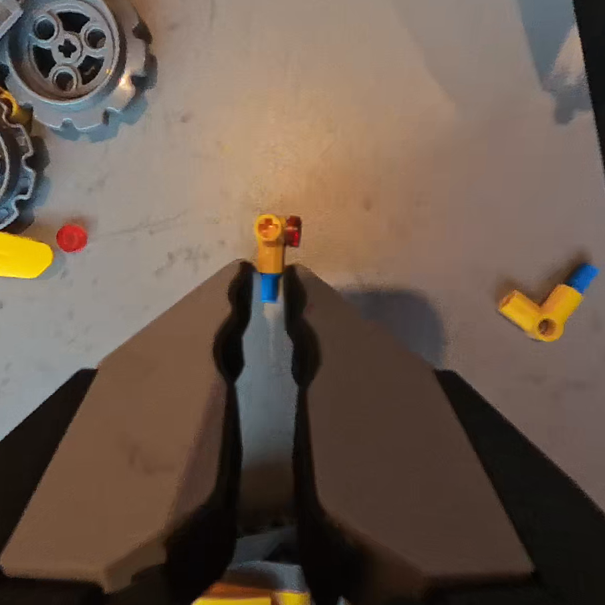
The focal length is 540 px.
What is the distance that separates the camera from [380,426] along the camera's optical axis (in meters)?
0.084

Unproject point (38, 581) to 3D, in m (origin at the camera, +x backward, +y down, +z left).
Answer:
(-0.061, 0.033, 0.031)

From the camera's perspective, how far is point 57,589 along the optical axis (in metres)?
0.060

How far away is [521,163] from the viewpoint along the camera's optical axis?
0.153 metres

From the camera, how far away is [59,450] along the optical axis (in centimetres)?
7.7

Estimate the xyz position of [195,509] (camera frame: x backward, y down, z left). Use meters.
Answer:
(-0.069, 0.027, 0.014)

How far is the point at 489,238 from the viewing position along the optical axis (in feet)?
0.507

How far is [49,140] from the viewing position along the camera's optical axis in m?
0.153

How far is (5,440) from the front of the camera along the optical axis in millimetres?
77

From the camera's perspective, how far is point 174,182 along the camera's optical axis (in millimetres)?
154

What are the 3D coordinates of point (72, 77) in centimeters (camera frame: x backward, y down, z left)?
(-14.6, -6.1, 6.4)

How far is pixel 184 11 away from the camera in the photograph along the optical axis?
150mm
